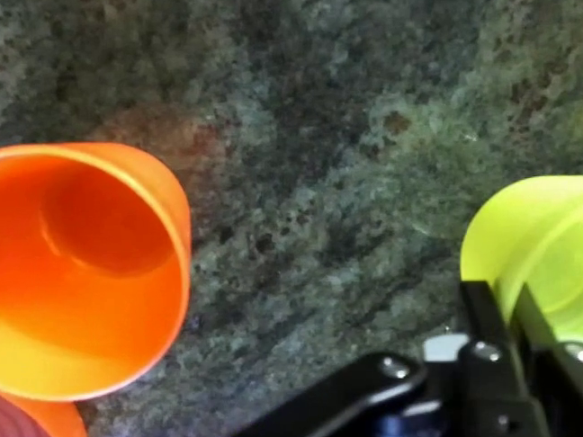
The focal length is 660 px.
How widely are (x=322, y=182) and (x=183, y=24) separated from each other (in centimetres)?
8.1

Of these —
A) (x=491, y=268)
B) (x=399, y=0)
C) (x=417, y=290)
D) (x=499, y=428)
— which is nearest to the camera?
(x=499, y=428)

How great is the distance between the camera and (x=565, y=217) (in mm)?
152

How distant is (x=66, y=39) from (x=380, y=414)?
209 mm

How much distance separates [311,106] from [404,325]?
0.347ft

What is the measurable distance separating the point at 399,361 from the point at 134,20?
19.1cm

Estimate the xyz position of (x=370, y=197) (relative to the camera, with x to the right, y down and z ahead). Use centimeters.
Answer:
(3.4, -0.9, 28.0)

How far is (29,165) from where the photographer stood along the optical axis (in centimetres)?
23.6

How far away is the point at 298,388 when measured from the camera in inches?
11.83

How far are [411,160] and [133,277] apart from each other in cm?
12.6

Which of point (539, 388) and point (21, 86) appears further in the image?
point (21, 86)

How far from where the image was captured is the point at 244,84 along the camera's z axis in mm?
268

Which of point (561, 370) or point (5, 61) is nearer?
point (561, 370)

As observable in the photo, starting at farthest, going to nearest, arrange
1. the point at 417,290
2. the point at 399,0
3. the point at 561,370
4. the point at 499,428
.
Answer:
1. the point at 417,290
2. the point at 399,0
3. the point at 561,370
4. the point at 499,428

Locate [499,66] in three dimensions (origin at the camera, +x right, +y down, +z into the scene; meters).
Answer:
(0.086, -0.063, 0.268)

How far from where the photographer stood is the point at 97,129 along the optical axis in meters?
0.27

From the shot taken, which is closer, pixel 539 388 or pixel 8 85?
pixel 539 388

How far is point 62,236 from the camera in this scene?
277 millimetres

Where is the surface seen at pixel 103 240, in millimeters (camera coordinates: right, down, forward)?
(-75, 9, 280)

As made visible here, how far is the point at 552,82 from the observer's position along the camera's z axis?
27.0 cm

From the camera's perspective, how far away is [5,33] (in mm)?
263

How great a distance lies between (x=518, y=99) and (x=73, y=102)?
17.8 cm

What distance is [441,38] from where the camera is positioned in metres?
0.27
